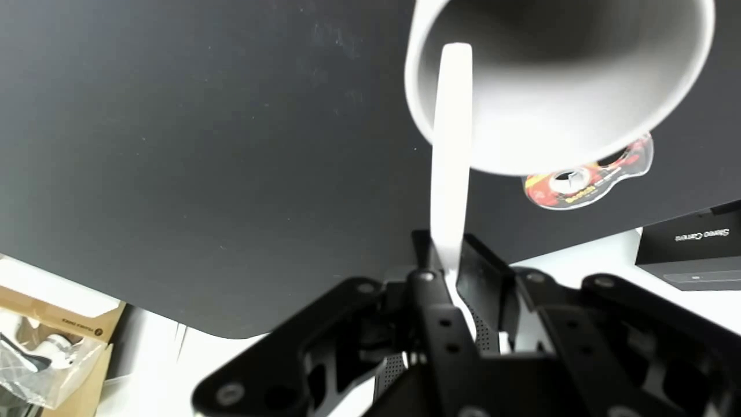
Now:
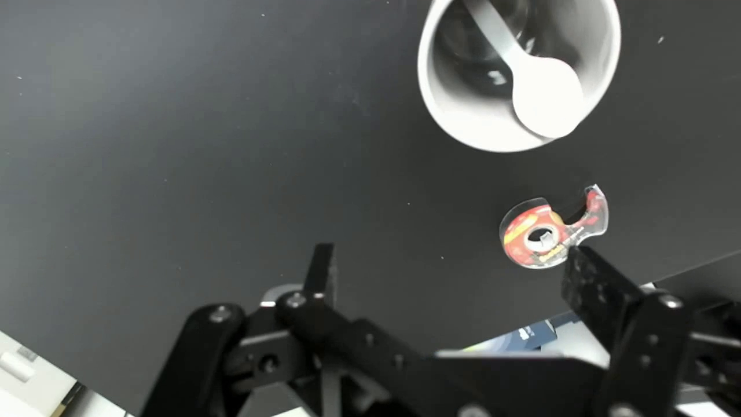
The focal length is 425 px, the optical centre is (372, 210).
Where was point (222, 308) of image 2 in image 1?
on the gripper
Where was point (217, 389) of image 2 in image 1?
on the gripper
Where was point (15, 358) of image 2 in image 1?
hidden
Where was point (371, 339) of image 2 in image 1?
on the gripper
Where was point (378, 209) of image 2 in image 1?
[381, 156]
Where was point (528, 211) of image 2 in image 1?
hidden
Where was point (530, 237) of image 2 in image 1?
[557, 178]
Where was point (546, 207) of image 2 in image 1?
hidden
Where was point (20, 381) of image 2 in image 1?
hidden
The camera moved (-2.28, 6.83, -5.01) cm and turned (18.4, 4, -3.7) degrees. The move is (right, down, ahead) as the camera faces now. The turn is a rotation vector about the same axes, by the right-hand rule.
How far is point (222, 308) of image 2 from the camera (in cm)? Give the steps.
In image 1: it moves with the camera, so can't triangulate
Depth ≈ 10.8 cm
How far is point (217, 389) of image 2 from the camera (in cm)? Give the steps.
In image 1: it moves with the camera, so can't triangulate
Depth ≈ 8.6 cm
